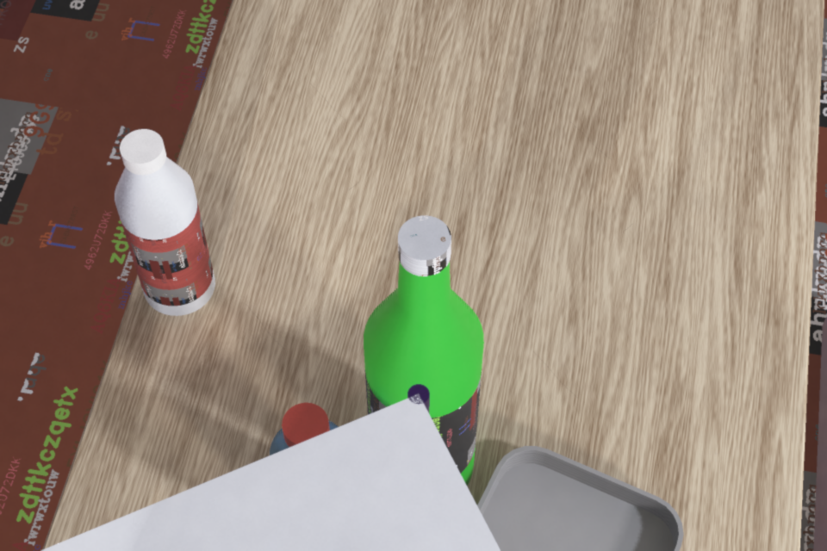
What distance is the bottle at pixel <163, 226> from the camera at, in m? Digits only. 1.004
If I'm looking through this camera, how far away is point <550, 534>, in m? Digits only. 1.007
Range to point <487, 263>, in m? Digits only. 1.133
How far from the camera would you say point <144, 155> is, in m? Digits only. 0.965
